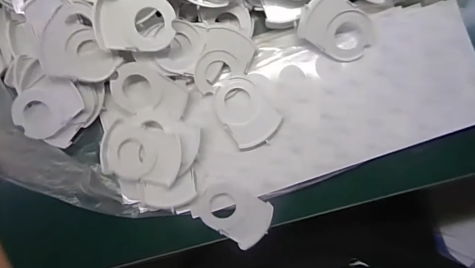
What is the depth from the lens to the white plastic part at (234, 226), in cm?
38.8
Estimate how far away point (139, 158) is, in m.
0.374
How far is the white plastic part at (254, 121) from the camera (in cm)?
38.7
